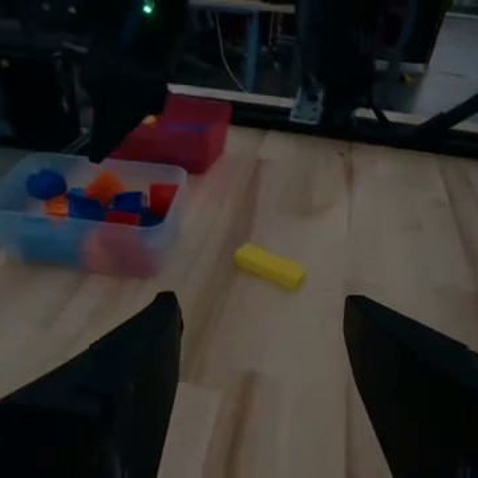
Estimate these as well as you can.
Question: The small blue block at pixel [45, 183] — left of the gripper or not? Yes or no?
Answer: yes

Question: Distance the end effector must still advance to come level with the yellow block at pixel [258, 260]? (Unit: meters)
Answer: 0.314 meters

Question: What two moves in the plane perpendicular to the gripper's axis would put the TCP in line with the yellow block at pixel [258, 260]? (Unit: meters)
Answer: 0.017 meters to the right / 0.113 meters down

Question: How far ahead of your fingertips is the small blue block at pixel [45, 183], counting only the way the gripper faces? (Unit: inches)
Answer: 14.8 inches

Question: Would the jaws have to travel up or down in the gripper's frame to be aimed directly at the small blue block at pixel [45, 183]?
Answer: down

